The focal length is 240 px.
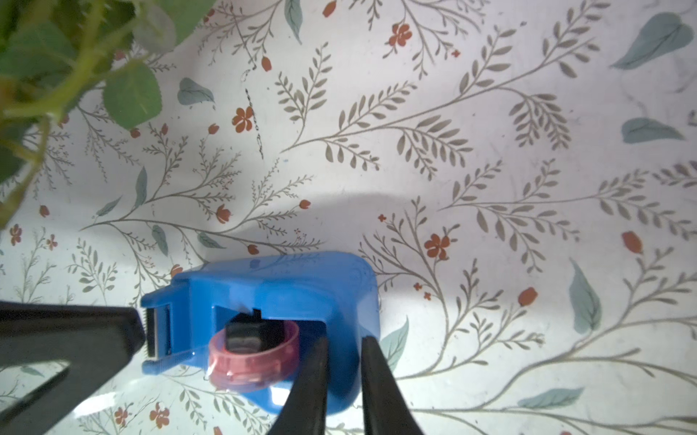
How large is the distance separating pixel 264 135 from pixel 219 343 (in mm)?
113

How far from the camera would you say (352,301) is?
3.76 inches

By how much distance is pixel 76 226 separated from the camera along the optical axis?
0.639ft

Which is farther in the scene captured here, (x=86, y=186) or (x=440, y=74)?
(x=86, y=186)

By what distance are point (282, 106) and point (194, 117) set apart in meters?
0.068

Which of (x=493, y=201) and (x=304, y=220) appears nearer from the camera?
(x=493, y=201)

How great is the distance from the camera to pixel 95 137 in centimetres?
19.3

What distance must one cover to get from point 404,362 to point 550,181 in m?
0.116

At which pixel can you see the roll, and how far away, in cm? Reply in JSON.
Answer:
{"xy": [256, 361], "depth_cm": 9.2}

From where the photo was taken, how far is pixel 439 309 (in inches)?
5.16

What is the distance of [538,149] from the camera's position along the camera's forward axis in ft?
0.402

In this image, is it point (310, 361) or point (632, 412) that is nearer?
point (310, 361)

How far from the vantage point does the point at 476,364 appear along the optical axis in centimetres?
12.6

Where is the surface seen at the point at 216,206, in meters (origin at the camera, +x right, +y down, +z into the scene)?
(-0.087, -0.004, 0.165)

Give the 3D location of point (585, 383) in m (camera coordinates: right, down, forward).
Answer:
(0.114, 0.076, 0.115)

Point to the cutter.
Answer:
(151, 330)

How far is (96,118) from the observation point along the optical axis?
0.633 ft

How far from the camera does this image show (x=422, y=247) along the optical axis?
13.4 cm

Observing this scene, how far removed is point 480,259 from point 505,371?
0.175ft
